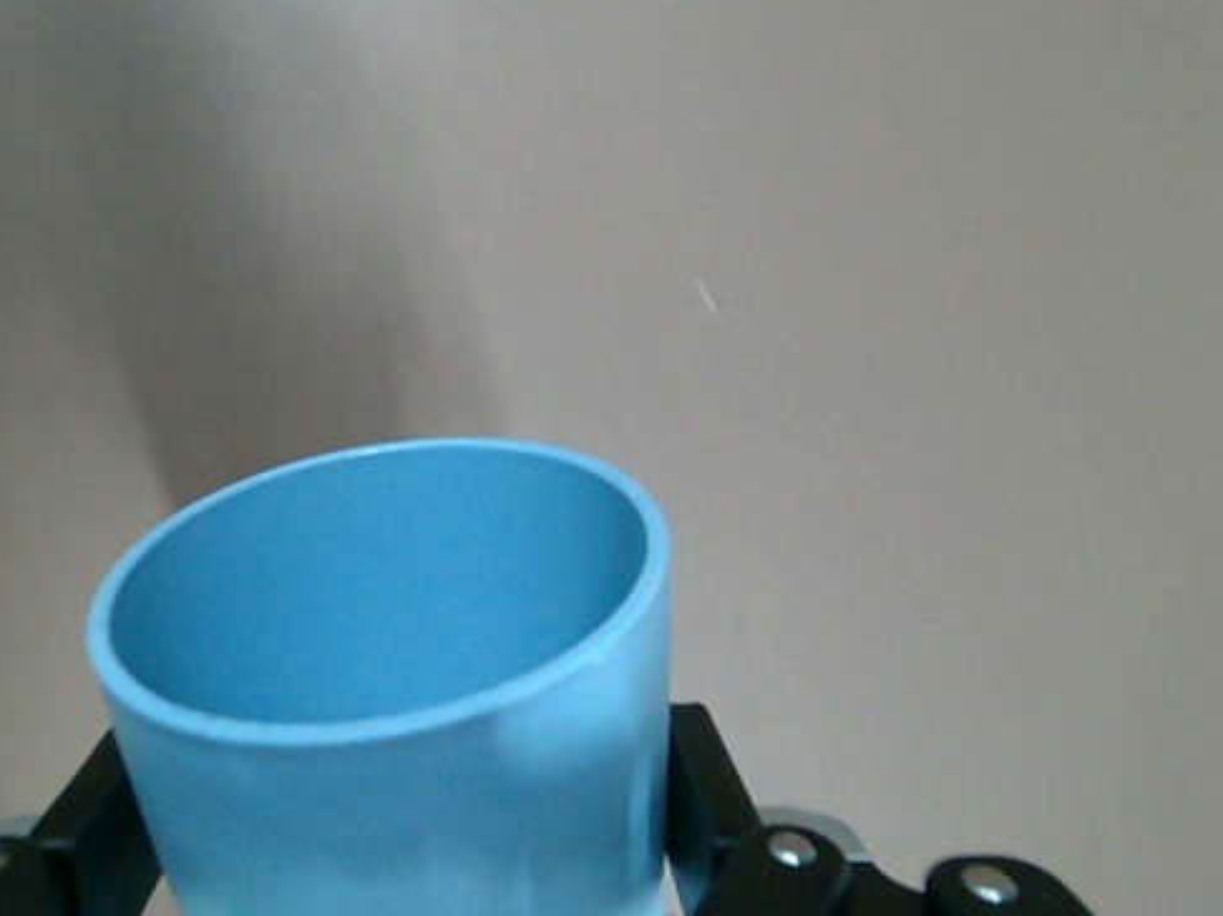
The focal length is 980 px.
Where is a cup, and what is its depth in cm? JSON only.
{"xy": [381, 663], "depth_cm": 18.2}
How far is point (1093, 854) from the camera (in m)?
0.301
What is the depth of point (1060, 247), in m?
0.296
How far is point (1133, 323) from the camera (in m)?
0.299
